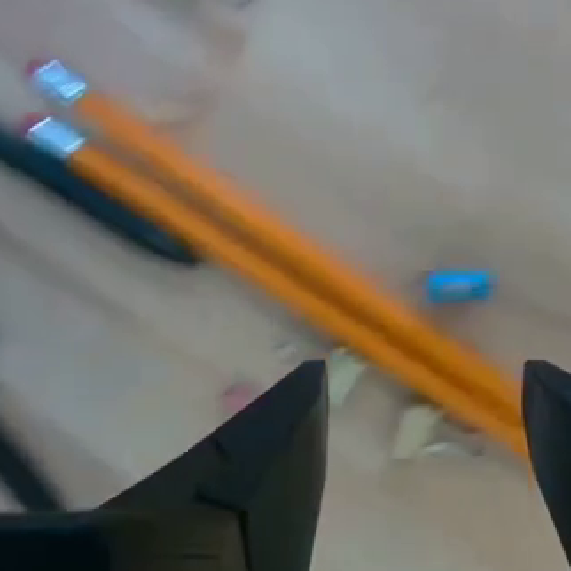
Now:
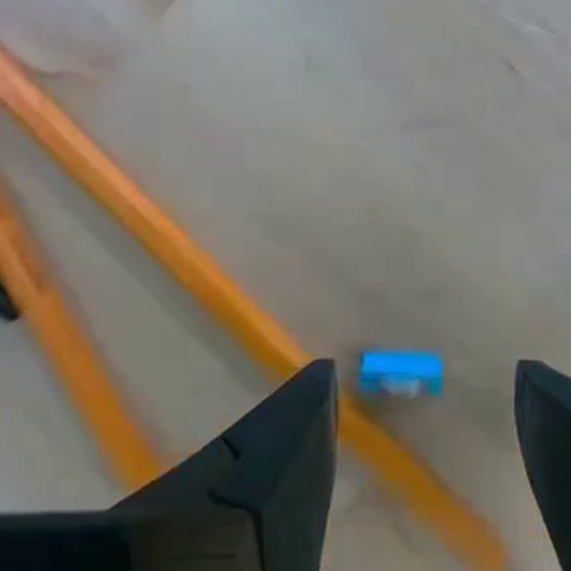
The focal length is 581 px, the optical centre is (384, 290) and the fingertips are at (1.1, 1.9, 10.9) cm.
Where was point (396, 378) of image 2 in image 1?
[455, 289]
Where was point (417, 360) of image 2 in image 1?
[469, 275]
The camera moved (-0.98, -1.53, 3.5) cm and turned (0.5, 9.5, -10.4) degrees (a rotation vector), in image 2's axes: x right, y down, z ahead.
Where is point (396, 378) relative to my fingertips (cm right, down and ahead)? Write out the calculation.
Same point in image 1: (455, 289)
Lens distortion: small
Corrected for the turn = (455, 289) rotated by (-0.5, -9.5, 10.4) degrees = (357, 298)
Parallax in y = 298 - 378 = -80 px
Pixels from centre = 298 - 290 = 8 px
Depth = (focal length * move down - pixels from centre * move ahead) / parallax = (581 * (-1.53) - 8 * 3.5) / (-80) = (-888.93 - 28) / (-80) = -916.93 / (-80) = 11.5 cm
Right of the camera = (x - centre x) * depth / focal length = (396 - 384) * 11.5 / 581 = 0.2 cm
Down from the camera = (y - centre y) * depth / focal length = (378 - 290) * 11.5 / 581 = 1.7 cm
From the fingertips = (right, down, depth) - fingertips = (0.2, 1.7, 11.5) - (1.1, 1.9, 10.9) = (-0.9, -0.2, 0.6) cm
Between the fingers? maybe
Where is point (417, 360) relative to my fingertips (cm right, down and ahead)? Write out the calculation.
Same point in image 1: (469, 275)
Lens distortion: small
Corrected for the turn = (469, 275) rotated by (-0.5, -9.5, 10.4) degrees = (373, 287)
Parallax in y = 287 - 360 = -73 px
Pixels from centre = 287 - 290 = -3 px
Depth = (focal length * move down - pixels from centre * move ahead) / parallax = (581 * (-1.53) - (-3) * 3.5) / (-73) = (-888.93 - (-10.5)) / (-73) = -878.43 / (-73) = 12.0 cm
Right of the camera = (x - centre x) * depth / focal length = (417 - 384) * 12.0 / 581 = 0.7 cm
Down from the camera = (y - centre y) * depth / focal length = (360 - 290) * 12.0 / 581 = 1.4 cm
From the fingertips = (right, down, depth) - fingertips = (0.7, 1.4, 12.0) - (1.1, 1.9, 10.9) = (-0.4, -0.5, 1.1) cm
Between the fingers? maybe
